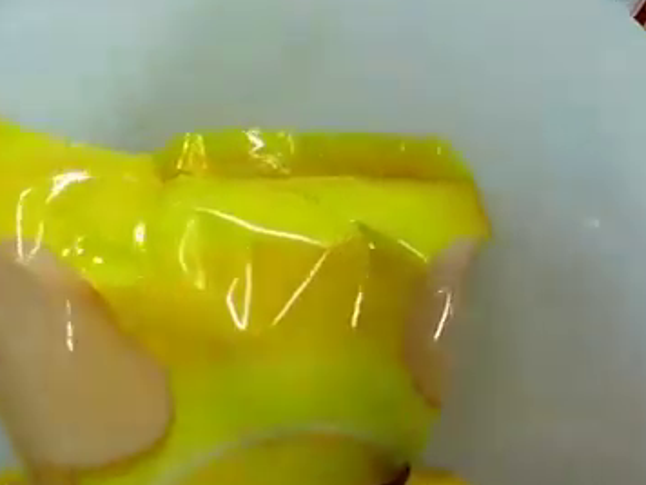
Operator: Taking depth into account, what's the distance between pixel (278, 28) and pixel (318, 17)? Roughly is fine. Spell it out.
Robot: Thirteen millimetres.
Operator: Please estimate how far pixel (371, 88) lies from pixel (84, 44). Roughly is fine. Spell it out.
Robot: Eighty-nine millimetres.
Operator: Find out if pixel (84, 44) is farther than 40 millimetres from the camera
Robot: Yes.
